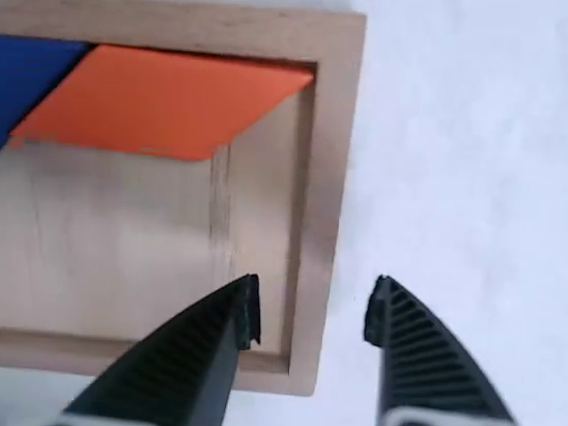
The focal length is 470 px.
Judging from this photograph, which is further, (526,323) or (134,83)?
(526,323)

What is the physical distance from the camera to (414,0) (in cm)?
10.3

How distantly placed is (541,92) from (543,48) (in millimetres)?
10

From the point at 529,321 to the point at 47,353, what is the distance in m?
0.160

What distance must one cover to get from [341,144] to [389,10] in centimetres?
3.2

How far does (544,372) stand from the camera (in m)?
0.160

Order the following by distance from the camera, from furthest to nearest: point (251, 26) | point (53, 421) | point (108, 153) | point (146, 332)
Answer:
point (146, 332) > point (108, 153) > point (251, 26) > point (53, 421)

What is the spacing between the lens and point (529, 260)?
0.137 meters

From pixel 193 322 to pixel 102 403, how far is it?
0.027 meters

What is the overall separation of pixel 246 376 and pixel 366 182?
8.2cm

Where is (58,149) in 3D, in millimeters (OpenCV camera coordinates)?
(-61, -17, 127)

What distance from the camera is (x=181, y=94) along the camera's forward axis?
0.363 ft

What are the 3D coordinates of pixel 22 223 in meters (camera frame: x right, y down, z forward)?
(-0.078, 0.003, 0.140)

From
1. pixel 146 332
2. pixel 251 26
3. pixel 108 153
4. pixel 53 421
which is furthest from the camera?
pixel 146 332

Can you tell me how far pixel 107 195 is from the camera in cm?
13.3

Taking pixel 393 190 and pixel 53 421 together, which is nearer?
pixel 53 421

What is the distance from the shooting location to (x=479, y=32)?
106mm

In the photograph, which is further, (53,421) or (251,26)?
(251,26)

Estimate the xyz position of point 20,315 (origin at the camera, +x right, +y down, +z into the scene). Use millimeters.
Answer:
(-89, 35, 159)

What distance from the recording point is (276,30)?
10.5cm

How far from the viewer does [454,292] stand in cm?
14.5

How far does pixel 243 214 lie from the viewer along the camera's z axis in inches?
5.24

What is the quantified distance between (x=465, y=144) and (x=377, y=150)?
0.022 metres
